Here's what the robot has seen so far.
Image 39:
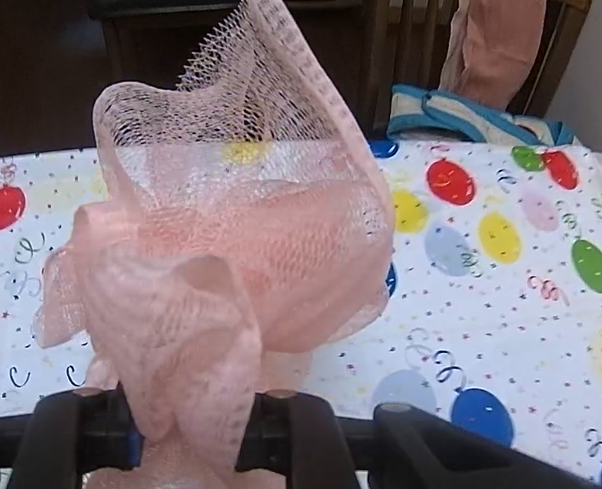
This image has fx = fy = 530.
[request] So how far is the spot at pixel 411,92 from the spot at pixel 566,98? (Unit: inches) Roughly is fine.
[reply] 13
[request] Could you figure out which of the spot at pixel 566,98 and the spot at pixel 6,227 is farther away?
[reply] spot at pixel 566,98
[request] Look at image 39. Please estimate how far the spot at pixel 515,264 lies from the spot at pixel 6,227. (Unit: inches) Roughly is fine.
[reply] 16
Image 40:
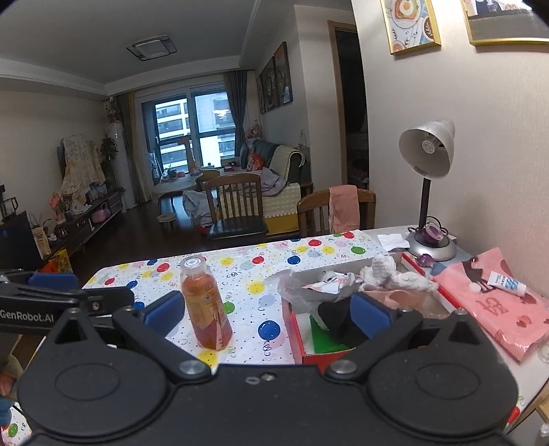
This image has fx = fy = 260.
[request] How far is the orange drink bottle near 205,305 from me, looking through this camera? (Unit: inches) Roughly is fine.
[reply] 16
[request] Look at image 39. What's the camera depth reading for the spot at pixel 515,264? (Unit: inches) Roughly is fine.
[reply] 15
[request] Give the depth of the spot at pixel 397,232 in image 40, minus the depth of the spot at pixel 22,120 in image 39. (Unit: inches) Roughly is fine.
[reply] -27
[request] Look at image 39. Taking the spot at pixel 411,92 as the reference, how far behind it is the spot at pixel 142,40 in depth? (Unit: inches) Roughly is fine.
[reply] 29
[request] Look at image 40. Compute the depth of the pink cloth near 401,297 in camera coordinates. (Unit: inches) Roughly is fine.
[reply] 14
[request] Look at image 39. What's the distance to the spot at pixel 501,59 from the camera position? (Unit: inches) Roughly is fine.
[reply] 33
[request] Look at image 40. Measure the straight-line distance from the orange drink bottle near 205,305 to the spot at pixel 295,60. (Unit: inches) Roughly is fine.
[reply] 95
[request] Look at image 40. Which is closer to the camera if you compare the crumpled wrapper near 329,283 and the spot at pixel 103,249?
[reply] crumpled wrapper near 329,283
